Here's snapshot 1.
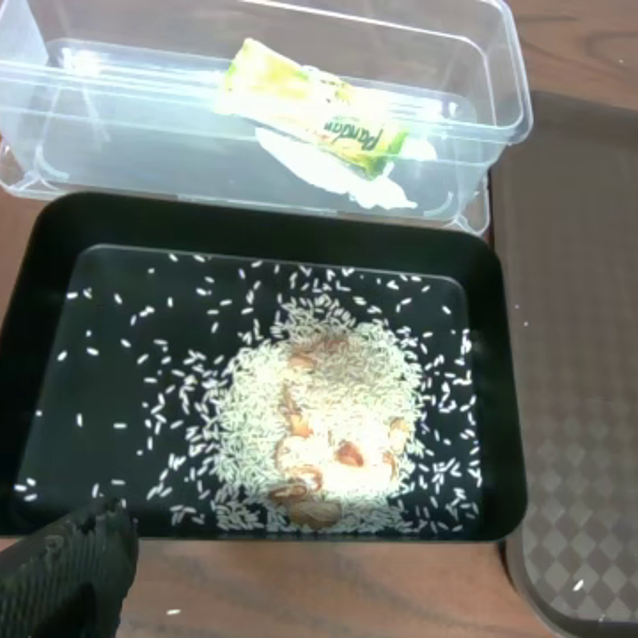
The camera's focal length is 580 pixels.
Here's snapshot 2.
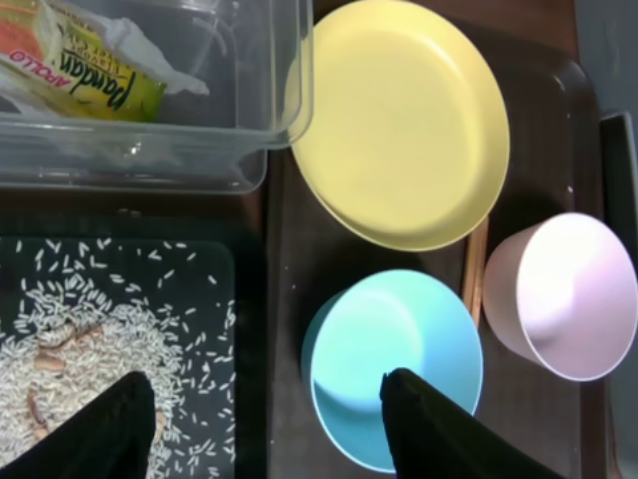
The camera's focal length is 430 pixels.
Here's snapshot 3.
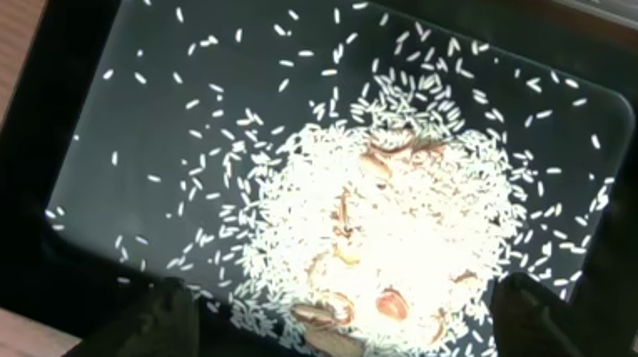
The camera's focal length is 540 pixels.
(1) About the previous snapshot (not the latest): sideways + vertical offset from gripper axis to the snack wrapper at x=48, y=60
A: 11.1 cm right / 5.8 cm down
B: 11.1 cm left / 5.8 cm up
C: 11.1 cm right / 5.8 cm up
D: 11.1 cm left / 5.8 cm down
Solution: B: 11.1 cm left / 5.8 cm up
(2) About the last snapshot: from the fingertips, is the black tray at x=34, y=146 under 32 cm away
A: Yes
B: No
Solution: A: Yes
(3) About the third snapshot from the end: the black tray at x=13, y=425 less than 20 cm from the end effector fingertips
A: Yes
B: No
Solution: B: No
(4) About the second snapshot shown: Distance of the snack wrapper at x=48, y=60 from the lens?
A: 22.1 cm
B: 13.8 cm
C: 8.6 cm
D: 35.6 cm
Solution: A: 22.1 cm
